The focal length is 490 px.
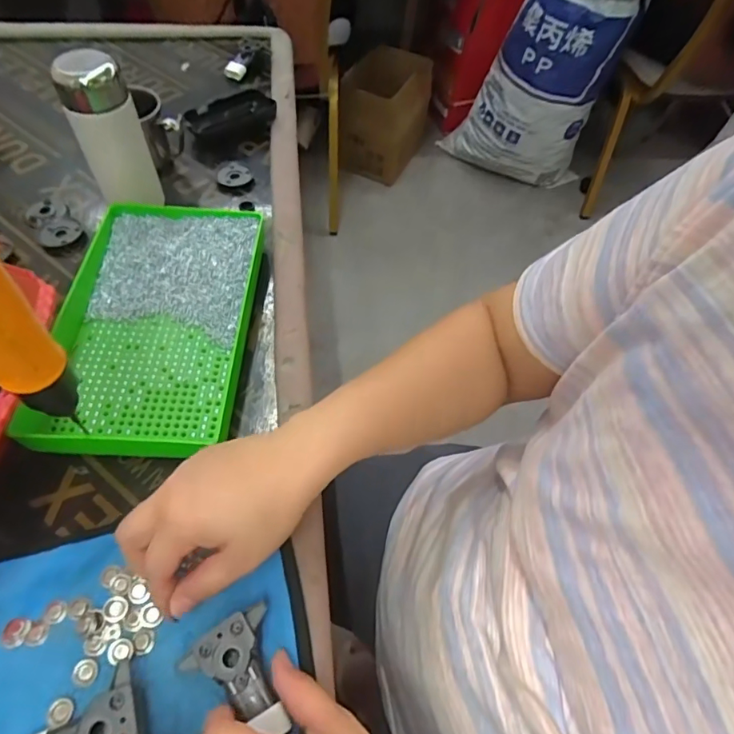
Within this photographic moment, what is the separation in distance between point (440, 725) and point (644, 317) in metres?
0.272

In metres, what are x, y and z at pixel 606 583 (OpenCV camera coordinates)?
(0.110, 0.100, 0.229)

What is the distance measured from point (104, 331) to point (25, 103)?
0.416m

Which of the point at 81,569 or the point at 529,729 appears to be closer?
the point at 529,729

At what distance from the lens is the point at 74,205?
1.706 feet

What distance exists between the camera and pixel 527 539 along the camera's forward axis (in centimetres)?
27.9

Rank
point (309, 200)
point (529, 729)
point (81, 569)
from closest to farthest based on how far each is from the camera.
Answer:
1. point (529, 729)
2. point (81, 569)
3. point (309, 200)

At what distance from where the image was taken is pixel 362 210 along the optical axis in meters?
1.730

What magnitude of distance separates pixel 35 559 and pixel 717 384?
0.400 meters

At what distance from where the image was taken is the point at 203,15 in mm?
1072

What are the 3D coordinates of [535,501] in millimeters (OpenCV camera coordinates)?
(96, 77, 282)

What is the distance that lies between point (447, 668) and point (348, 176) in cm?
173.5

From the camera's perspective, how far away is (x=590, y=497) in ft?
0.797

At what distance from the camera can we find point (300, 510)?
29.4 cm

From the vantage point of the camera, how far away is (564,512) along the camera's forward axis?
0.255 meters

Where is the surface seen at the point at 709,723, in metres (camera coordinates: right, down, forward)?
(0.128, 0.133, 0.186)

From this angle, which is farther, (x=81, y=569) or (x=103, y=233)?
(x=103, y=233)

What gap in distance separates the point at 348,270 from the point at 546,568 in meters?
1.359

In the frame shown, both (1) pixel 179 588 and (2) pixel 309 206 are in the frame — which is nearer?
(1) pixel 179 588

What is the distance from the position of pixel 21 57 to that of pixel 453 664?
34.92 inches

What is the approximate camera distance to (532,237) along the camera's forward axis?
1688mm

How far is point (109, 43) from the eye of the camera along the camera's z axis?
2.222 ft

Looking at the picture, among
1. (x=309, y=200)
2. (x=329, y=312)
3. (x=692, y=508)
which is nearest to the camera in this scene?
(x=692, y=508)
